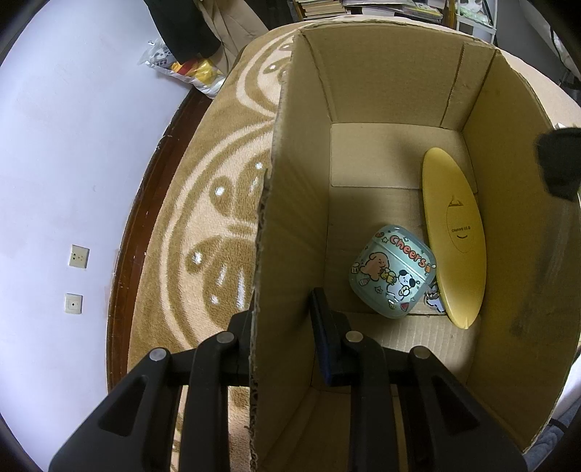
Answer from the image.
> What's the z-distance of pixel column 274, row 328 from the camera? Round it. Tell me briefly.
Depth: 3in.
> what is distance between pixel column 115, row 109 and pixel column 173, row 88
Round it. Tell me briefly.
~13in
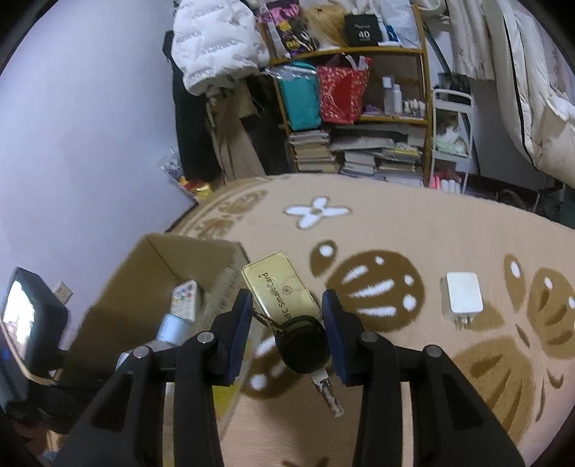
> What's the z-distance of pixel column 178, row 131 from the camera? Round it. Tell me briefly.
Depth: 35in.
> what is distance between pixel column 152, row 177 and pixel column 387, row 85
Round it. Tell me briefly.
~49in
